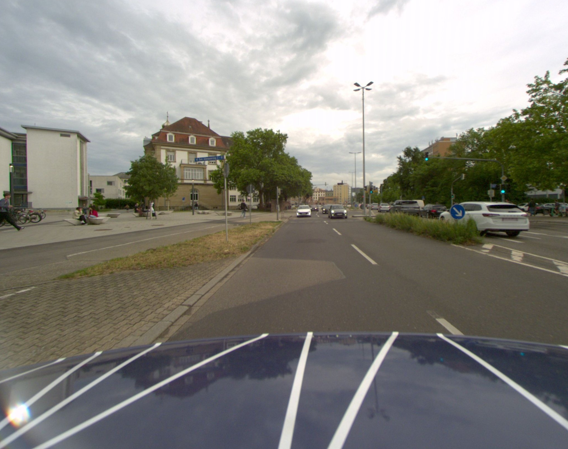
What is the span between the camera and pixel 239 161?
44965mm

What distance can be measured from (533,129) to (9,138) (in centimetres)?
6329

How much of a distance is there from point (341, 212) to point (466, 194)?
3777 centimetres

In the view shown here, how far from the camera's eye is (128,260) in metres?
7.22

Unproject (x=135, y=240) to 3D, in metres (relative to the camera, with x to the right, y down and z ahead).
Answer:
(-6.14, 0.64, 11.50)

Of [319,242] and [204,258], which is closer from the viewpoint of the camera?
[204,258]

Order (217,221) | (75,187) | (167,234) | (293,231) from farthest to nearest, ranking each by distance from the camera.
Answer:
1. (75,187)
2. (217,221)
3. (293,231)
4. (167,234)

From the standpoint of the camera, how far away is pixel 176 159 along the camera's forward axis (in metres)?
58.6

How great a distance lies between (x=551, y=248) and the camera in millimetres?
7506

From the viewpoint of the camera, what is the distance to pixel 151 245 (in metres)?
10.5

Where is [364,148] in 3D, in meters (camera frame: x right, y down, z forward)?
(8.89, -8.30, 26.36)

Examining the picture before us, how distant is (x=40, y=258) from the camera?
820 centimetres

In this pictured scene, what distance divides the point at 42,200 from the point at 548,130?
2408 inches

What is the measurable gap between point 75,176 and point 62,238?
1516 inches

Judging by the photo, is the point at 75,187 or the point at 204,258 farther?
the point at 75,187

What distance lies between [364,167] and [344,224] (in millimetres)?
10944

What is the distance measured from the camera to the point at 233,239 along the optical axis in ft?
39.0

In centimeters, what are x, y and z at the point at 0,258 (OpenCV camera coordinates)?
(-800, 91, 825)

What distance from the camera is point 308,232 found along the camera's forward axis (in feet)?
46.9

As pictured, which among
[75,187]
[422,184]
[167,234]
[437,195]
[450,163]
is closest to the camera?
[167,234]

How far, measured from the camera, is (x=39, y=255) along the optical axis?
8622mm

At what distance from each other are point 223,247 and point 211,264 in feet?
8.05
